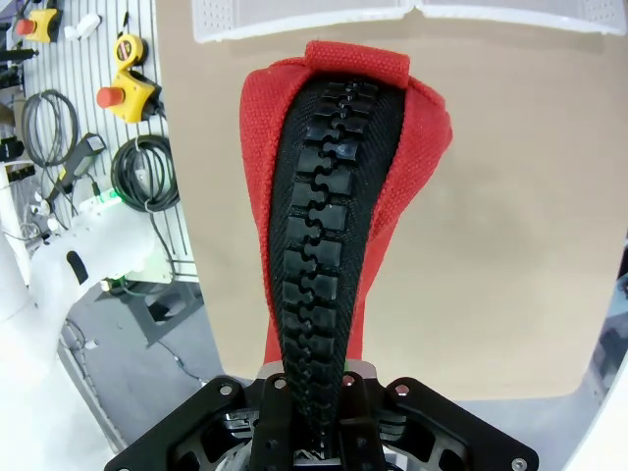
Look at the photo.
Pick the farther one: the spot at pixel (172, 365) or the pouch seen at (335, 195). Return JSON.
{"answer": "spot at pixel (172, 365)"}
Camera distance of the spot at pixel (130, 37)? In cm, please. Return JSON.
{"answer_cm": 49.0}
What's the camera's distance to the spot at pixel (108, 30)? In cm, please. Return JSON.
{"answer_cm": 53.4}
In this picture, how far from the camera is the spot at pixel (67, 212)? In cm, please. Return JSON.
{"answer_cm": 72.6}
